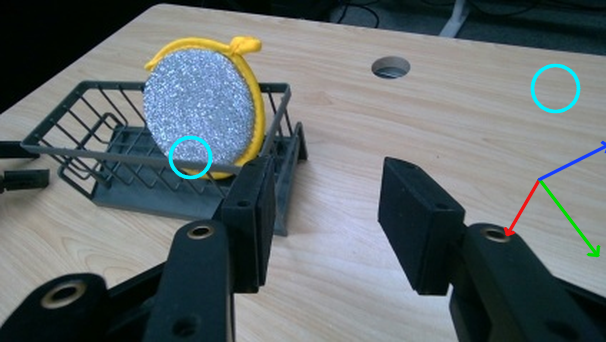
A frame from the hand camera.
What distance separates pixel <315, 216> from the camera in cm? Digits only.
29.8
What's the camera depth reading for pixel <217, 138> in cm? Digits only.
25.7
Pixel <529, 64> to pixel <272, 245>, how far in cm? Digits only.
37.4
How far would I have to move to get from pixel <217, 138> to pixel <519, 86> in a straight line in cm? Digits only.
34.4
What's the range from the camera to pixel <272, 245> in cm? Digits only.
28.7
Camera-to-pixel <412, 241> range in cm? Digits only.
8.3
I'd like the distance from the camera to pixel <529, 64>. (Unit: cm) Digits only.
37.5
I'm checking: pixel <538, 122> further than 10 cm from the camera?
yes
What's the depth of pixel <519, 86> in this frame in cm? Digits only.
35.7
